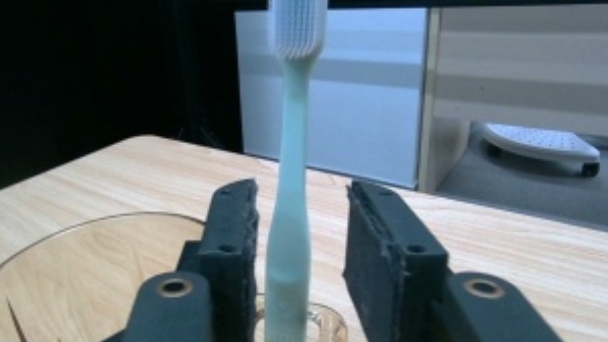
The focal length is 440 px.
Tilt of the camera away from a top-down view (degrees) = 67
